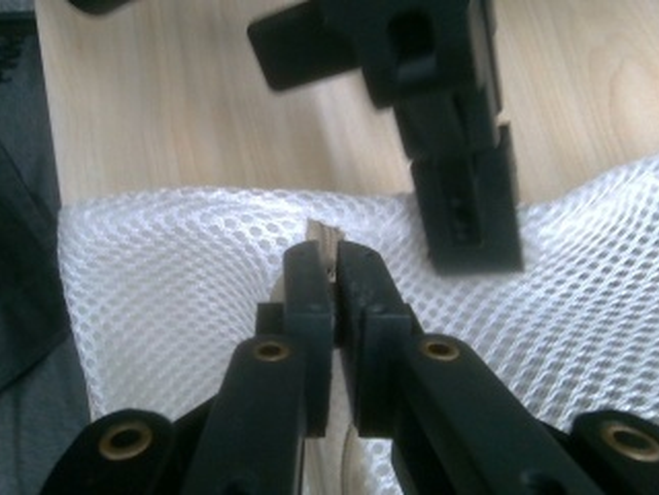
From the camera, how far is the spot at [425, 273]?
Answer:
The camera is 0.146 m from the spot at [425, 273].
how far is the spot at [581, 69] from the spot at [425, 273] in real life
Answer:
Somewhere around 0.142 m.
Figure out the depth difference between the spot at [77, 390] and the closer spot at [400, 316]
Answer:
I'd say 0.155 m.
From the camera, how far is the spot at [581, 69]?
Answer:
Looks like 0.216 m.
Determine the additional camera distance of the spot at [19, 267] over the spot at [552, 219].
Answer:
0.065 m more distance.
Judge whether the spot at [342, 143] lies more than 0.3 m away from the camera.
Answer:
No
